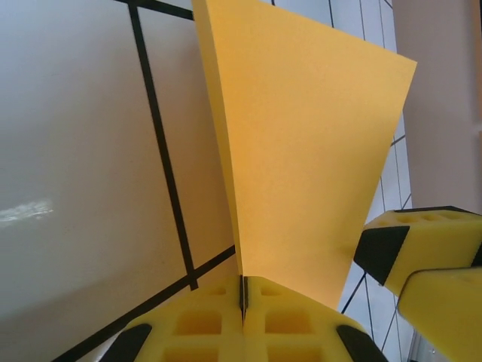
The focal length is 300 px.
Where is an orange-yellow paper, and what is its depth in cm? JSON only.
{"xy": [306, 97], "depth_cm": 9.3}
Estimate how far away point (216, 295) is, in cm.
7.9
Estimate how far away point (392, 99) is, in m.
0.103
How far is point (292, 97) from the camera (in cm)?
9.2
